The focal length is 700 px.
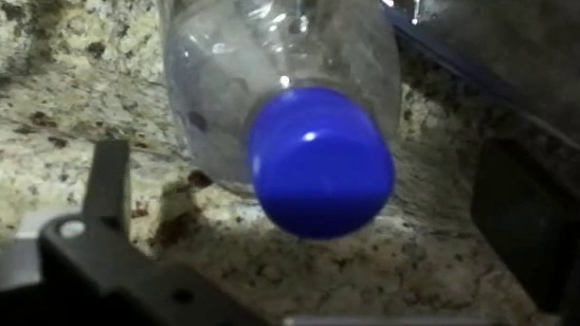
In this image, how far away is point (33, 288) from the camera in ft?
0.35

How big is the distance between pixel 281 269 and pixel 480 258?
0.07 meters

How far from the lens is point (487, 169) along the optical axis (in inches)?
6.22

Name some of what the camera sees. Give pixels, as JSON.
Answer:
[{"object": "clear bottle", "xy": [224, 54]}]

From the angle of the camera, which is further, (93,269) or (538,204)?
(538,204)

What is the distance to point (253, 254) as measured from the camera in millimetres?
231

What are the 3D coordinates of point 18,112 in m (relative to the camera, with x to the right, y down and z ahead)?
(-0.100, -0.018, 0.245)

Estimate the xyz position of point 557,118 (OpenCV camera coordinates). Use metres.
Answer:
(0.113, -0.020, 0.319)

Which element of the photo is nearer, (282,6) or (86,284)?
(86,284)

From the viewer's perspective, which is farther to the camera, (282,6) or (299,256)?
(299,256)

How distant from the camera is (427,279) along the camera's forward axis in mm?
247

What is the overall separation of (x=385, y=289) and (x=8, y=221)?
12.7 cm

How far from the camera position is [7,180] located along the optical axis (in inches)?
7.96

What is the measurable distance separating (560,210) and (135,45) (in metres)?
0.22

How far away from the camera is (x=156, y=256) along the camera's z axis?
0.737 ft

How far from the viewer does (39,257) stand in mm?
114

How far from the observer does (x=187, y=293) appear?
95 mm

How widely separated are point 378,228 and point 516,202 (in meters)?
0.10
